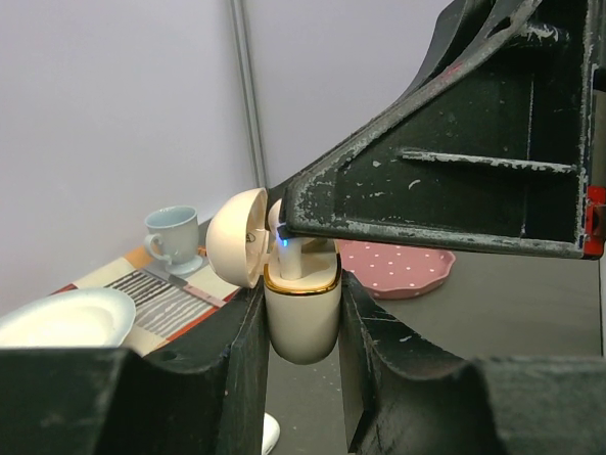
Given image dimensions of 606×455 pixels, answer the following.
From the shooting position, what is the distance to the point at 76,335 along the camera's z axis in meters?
0.518

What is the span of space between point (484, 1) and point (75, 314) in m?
0.592

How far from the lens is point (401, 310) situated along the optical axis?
21.14 inches

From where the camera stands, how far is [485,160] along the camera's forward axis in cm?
10.9

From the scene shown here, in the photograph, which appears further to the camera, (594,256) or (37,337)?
(37,337)

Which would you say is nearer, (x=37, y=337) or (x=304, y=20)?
(x=37, y=337)

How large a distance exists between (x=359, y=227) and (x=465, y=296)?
505mm

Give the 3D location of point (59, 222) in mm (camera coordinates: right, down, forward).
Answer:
(-391, -8, 635)

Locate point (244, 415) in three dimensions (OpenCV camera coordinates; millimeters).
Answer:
(-12, 39, 81)

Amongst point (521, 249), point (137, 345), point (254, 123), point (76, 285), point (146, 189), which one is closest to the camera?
point (521, 249)

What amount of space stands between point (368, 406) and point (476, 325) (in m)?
0.483

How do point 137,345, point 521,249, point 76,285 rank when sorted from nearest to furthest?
point 521,249 → point 137,345 → point 76,285

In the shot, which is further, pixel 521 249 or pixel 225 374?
pixel 521 249

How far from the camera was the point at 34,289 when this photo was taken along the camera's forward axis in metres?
0.616

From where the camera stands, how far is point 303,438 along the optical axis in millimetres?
379

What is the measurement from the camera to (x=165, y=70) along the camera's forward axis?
2.488 ft

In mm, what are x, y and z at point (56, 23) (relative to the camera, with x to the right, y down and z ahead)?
(-367, -305, 589)

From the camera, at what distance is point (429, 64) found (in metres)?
0.154

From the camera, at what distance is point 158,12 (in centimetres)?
72.7

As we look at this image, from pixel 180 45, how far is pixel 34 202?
0.403 m

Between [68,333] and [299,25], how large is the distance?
2.295 feet

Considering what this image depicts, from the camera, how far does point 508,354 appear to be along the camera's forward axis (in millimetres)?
450

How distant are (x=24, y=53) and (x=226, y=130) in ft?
1.391
